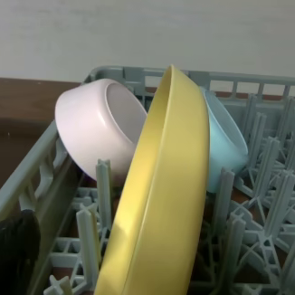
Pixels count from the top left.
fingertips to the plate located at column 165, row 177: 2.1cm
